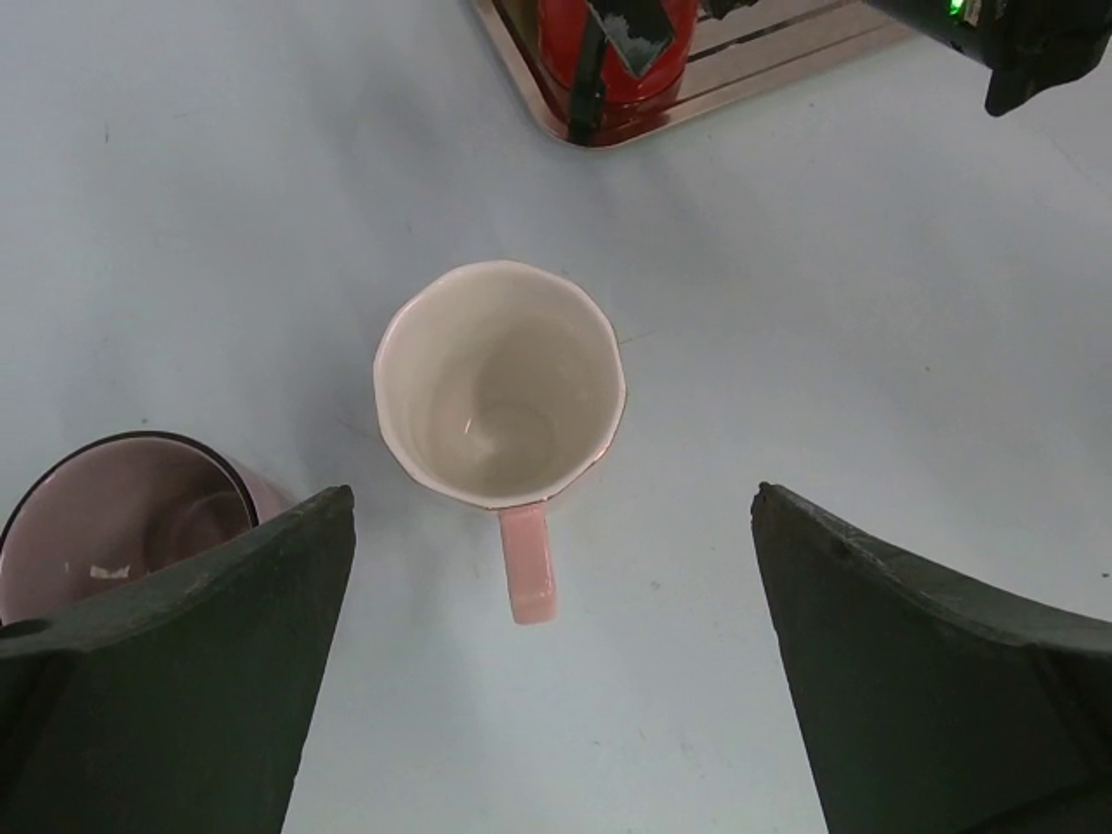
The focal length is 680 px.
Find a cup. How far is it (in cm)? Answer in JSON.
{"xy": [499, 383], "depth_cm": 30.7}
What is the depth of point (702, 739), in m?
0.300
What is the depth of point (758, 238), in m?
0.364
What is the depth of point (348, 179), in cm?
36.3
